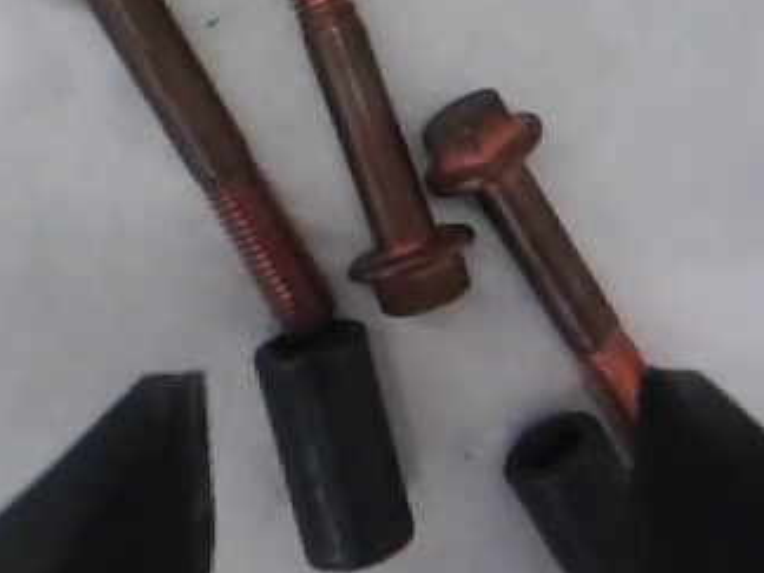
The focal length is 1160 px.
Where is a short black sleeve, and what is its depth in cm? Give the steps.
Location: (333, 444)
Edge pixels: (306, 330), (365, 566)
Span in the image = sqrt((365 - 306)**2 + (566 - 330)**2) = 243 px
Physical span ~ 3.7 cm
Distance = focal length * physical span / span in the image = 1160 * 3.7 / 243 = 17.7 cm
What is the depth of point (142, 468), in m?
0.095
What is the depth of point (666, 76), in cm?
19.8
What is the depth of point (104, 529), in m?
0.086
